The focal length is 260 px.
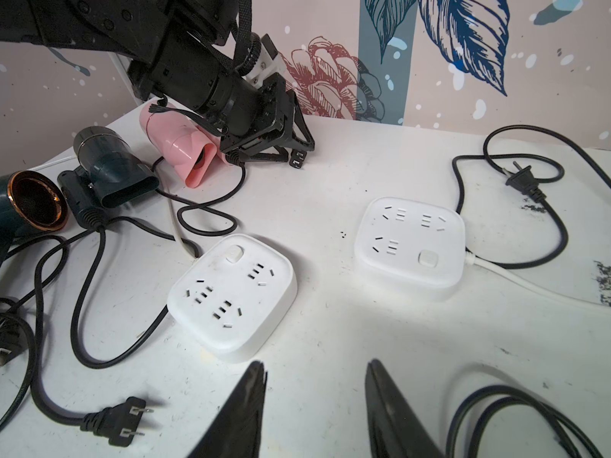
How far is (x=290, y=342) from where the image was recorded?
0.229 meters

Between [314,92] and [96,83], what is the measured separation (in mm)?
499

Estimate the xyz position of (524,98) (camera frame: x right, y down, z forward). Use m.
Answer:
(0.322, -0.178, 0.362)

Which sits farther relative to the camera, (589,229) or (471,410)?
(589,229)

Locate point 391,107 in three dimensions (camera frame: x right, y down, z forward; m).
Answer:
(0.154, -0.201, 0.450)

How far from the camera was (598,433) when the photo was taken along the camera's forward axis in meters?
0.164

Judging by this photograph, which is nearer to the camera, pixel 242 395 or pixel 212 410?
pixel 242 395

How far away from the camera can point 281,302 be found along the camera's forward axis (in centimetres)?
23.0

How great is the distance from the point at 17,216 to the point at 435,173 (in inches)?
20.46

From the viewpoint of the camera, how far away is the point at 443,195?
316 millimetres

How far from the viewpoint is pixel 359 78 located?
0.444m

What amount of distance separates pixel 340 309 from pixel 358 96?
1.230ft

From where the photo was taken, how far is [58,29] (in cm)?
16.9

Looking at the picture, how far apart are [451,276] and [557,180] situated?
0.229 metres

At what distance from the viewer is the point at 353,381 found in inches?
7.97

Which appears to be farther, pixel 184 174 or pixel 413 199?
pixel 184 174

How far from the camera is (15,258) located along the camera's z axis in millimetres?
337

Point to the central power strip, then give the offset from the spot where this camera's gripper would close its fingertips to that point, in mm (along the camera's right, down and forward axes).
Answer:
(231, 295), offset (-69, 5, 136)
